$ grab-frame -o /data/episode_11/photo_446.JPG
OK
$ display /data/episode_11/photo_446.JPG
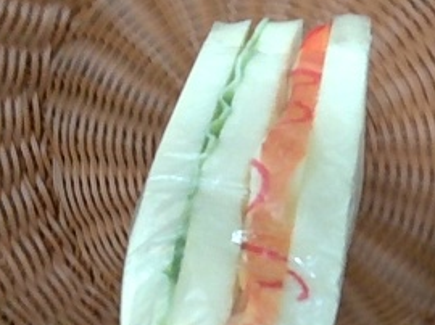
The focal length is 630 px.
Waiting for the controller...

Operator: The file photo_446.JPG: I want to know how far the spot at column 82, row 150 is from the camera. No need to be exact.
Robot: 310 mm
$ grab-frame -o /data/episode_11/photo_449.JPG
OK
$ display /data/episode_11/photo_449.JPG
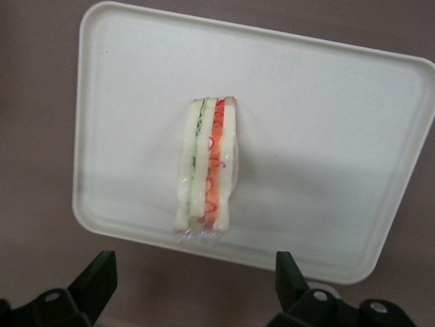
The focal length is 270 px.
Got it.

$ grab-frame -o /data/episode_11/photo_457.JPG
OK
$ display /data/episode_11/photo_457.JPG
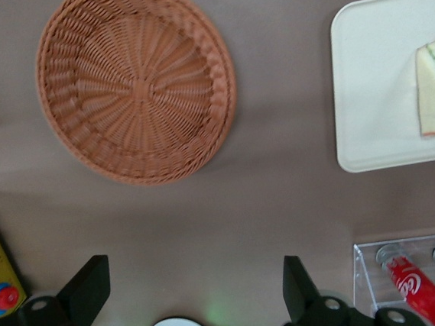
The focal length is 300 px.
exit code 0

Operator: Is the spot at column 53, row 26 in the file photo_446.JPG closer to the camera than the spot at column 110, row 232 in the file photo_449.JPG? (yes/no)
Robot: Yes
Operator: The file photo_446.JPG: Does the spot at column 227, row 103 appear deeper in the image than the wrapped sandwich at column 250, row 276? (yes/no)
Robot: Yes
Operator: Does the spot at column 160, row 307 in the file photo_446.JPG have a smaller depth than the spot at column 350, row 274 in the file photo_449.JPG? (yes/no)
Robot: Yes
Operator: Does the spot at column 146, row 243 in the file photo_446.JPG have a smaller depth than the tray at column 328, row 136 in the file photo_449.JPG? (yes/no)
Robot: Yes
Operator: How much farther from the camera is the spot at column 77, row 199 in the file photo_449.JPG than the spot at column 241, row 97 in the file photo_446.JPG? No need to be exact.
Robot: 184 mm
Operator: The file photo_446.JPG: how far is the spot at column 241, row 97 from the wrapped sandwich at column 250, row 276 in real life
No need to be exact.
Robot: 52 mm
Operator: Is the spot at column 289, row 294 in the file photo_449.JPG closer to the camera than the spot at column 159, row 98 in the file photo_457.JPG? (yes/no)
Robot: Yes
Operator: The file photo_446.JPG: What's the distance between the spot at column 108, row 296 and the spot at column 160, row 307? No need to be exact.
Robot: 202 mm
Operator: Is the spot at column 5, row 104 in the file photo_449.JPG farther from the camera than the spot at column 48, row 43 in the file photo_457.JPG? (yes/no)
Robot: No
